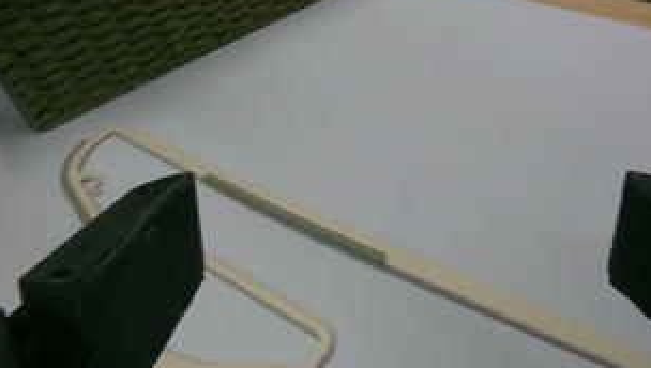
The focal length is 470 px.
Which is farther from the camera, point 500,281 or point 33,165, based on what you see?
point 33,165

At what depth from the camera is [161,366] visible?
0.234m

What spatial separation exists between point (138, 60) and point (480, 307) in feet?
1.219

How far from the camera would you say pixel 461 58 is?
0.390 m

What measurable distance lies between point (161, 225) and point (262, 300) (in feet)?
0.580

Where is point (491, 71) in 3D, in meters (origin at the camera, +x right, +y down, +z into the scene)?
(0.136, -0.092, 0.368)

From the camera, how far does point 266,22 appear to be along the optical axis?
50.1cm

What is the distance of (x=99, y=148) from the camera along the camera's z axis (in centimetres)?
38.8

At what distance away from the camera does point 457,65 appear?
38.4 cm

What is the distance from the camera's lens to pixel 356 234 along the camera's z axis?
27.0cm

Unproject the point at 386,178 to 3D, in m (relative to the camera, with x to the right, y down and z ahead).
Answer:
(0.040, -0.004, 0.300)

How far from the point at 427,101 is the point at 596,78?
131mm

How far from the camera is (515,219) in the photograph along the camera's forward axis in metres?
0.256

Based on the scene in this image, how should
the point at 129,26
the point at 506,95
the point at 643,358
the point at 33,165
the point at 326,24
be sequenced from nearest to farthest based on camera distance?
the point at 643,358 < the point at 506,95 < the point at 33,165 < the point at 129,26 < the point at 326,24

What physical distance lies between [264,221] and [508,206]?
147 millimetres

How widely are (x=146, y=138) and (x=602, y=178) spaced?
0.333m

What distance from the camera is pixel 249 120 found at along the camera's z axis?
1.242 ft

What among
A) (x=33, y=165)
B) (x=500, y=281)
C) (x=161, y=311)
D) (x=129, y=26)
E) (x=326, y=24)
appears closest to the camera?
(x=161, y=311)

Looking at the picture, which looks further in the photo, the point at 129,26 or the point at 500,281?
the point at 129,26

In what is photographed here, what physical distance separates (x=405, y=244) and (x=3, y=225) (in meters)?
0.277

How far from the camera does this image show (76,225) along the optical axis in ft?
1.065

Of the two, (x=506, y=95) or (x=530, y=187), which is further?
(x=506, y=95)

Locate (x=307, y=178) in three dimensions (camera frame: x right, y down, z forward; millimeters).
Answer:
(-12, -4, 315)
